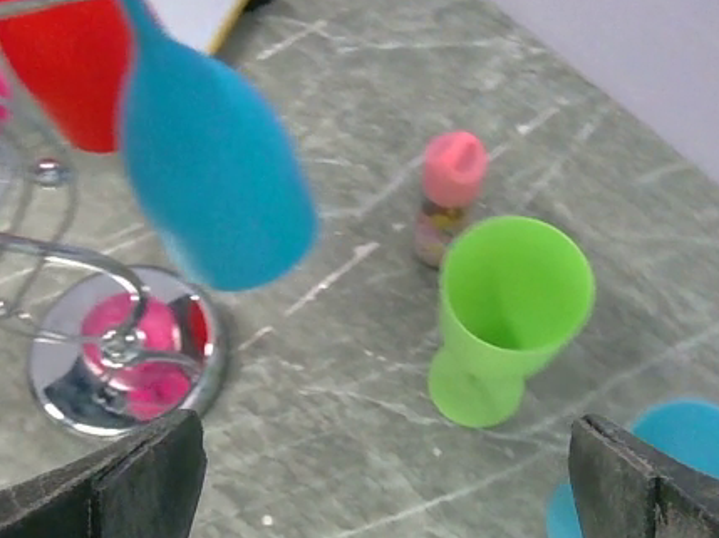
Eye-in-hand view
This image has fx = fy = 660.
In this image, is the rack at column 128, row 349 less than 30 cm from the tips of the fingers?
no

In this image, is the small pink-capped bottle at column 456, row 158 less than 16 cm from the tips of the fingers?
no

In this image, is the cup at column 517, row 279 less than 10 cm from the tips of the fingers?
no

